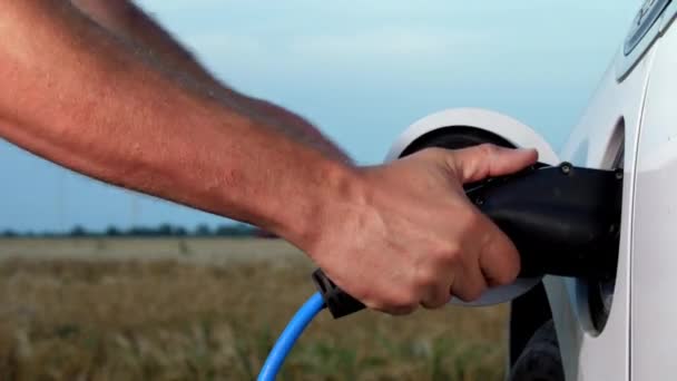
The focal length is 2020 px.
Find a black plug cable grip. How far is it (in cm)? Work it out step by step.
Pixel: (540, 225)
Edges: (317, 285), (620, 203)
Size in pixels = sqrt((620 - 317)^2 + (285 - 203)^2) = 314 px
True size: about 21.0 cm
Distance = focal length * true size / size in pixels = 2020 * 21.0 / 314 = 135.1 cm
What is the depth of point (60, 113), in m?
1.247
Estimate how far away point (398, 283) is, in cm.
128.1
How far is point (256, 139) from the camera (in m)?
1.264
